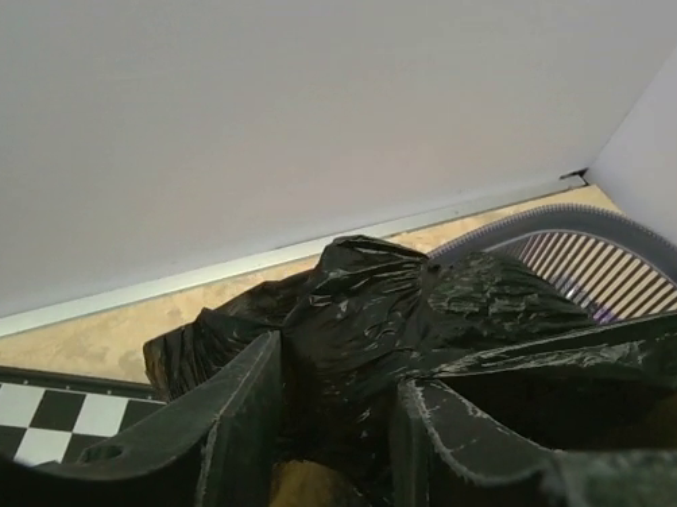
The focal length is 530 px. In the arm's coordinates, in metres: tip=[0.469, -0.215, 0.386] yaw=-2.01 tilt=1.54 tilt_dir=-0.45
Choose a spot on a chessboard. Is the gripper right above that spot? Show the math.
Chessboard: pixel (33, 415)
Where the gripper would land: (331, 344)
Error right in the image: about -0.210 m
Error up in the image: about 0.108 m (measured parallel to the ground, though from here the point appears below the landing spot)
Image right, in the arm's axes = (cos(yaw), sin(yaw)) = (cos(-2.01), sin(-2.01)) = (-0.425, -0.905)
Image up, in the arm's axes = (-sin(yaw), cos(yaw)) = (0.905, -0.425)
Move = error right * image right + error up * image up = -0.210 * (-0.425, -0.905) + 0.108 * (0.905, -0.425) = (0.187, 0.144) m
New position = tip + move = (0.469, -0.215) + (0.187, 0.144) = (0.656, -0.071) m
Length of the move = sqrt(0.187^2 + 0.144^2) = 0.236 m
Lined up (within 0.02 m)? 0.236 >= 0.02, so no
